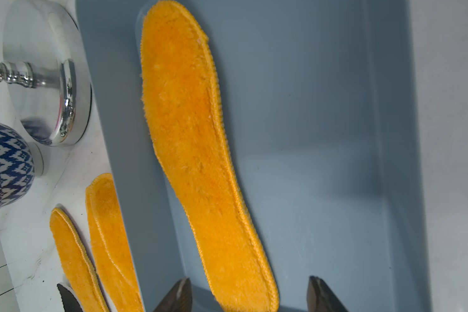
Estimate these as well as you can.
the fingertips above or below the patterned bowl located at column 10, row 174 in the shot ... Below.
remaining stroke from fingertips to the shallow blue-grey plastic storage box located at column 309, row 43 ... 7 cm.
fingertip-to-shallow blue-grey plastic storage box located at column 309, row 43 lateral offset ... Right by 3 cm.
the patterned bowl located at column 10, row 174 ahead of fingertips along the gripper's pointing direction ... 17 cm.
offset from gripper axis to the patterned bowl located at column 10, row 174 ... Left by 30 cm, down by 3 cm.
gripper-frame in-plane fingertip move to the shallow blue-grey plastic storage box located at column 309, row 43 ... Right by 3 cm, up by 9 cm.
